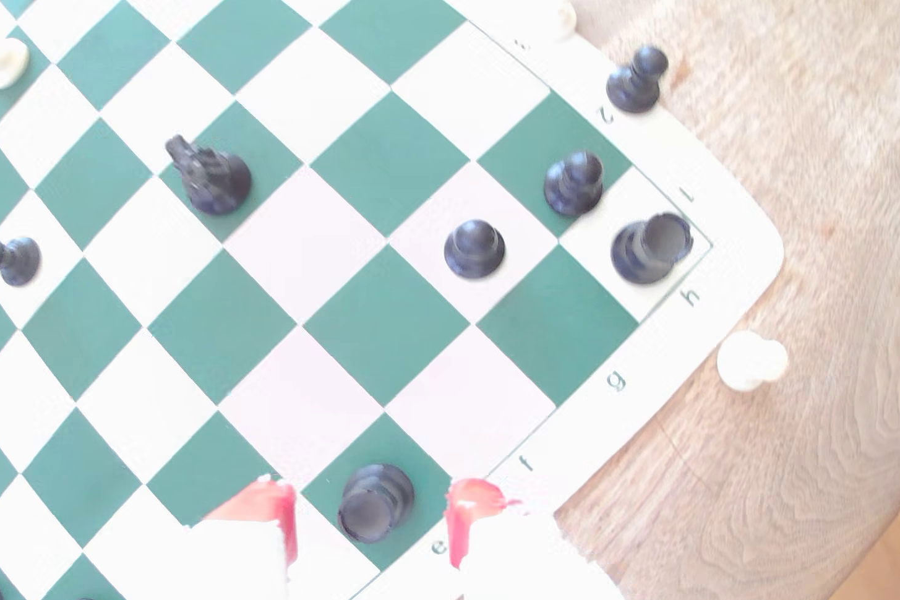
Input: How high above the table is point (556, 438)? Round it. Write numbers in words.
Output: zero inches
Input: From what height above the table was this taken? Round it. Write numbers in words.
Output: nine inches
